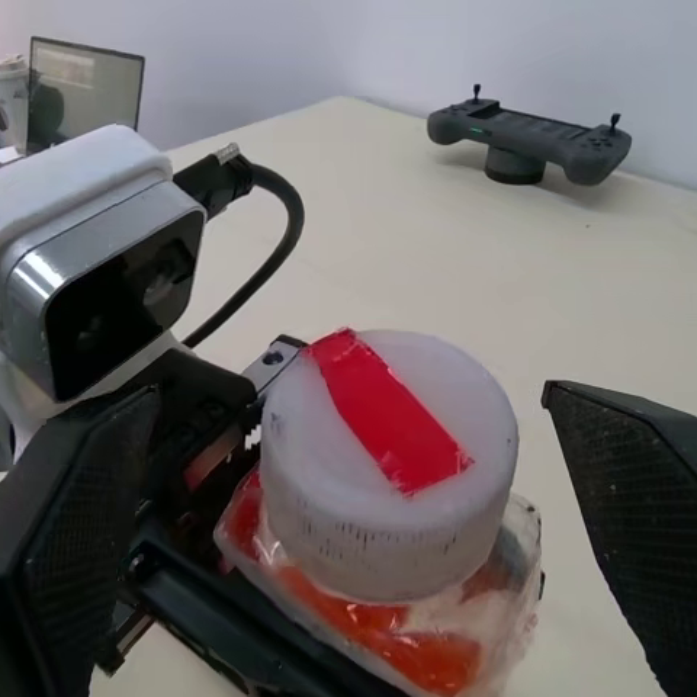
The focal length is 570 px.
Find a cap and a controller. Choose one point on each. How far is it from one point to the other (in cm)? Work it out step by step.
Cap: at (389, 456), depth: about 9.4 cm
Controller: at (526, 141), depth: about 60.2 cm
Gap across the image: about 32.9 cm
Depth gap = 60.2 - 9.4 = 50.8 cm
Straight-line distance = sqrt(gap across the image^2 + depth gap^2) = sqrt(32.9^2 + 50.8^2) = 60.5 cm
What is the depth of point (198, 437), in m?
0.140
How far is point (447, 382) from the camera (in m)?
0.105
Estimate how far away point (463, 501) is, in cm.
9.0
